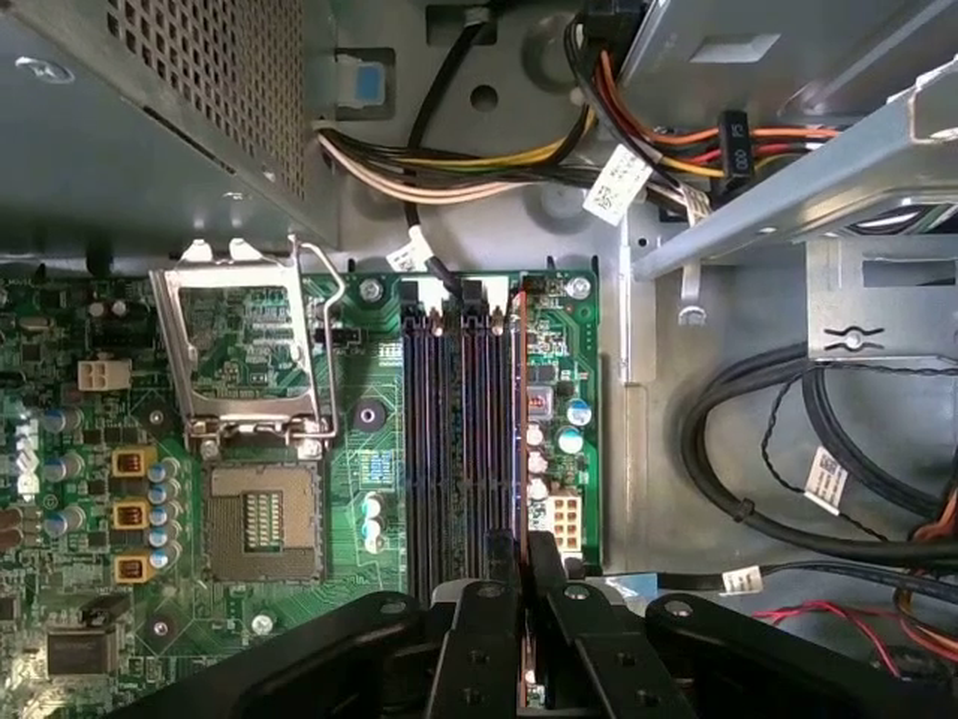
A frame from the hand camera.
(1) What gripper opening do I need for the processor socket? (in metres)
Solution: Roughly 0.040 m.
(2) please estimate depth for the motherboard
(in metres)
Solution: 0.208 m from the camera.
